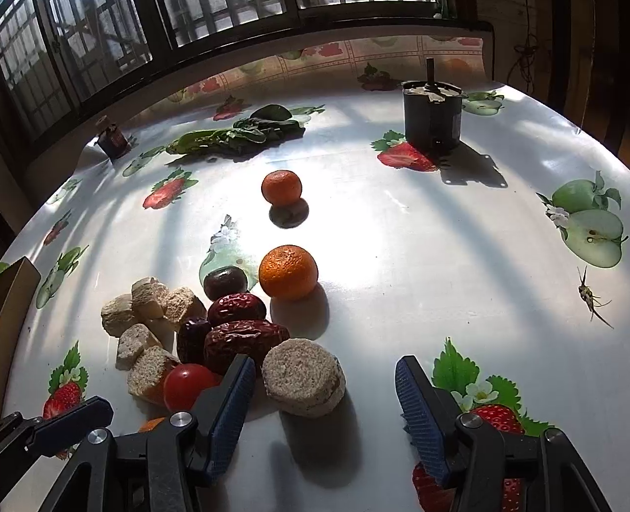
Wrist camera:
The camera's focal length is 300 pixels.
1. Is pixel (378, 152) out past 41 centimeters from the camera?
no
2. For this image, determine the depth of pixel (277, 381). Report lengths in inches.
4.2 inches
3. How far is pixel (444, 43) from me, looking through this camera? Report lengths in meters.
0.382 meters
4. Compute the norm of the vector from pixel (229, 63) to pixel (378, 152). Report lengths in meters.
1.022 meters
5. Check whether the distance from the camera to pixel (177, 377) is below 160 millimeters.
yes
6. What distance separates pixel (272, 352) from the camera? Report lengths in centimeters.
11.6 centimeters
